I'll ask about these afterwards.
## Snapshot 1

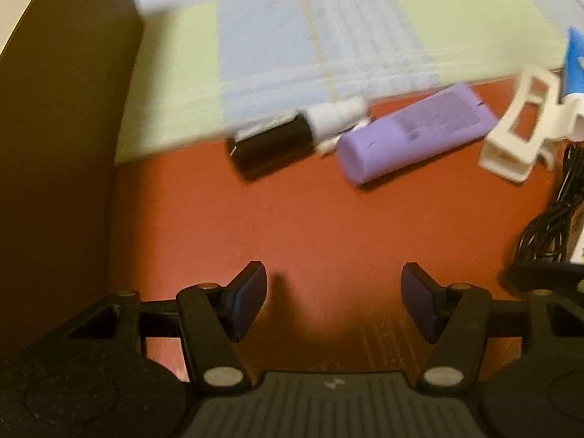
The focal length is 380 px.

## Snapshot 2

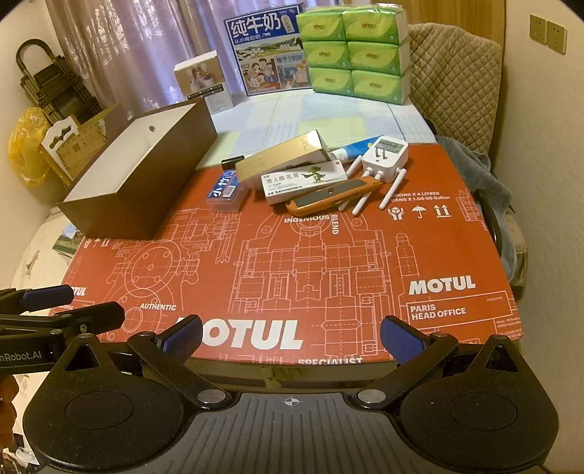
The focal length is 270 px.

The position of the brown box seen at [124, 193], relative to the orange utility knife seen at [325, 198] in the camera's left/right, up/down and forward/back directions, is 317 mm to the left, 16 mm up and 18 mm back.
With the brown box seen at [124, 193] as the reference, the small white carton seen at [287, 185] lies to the right in the picture.
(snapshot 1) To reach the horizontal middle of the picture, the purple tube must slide left.
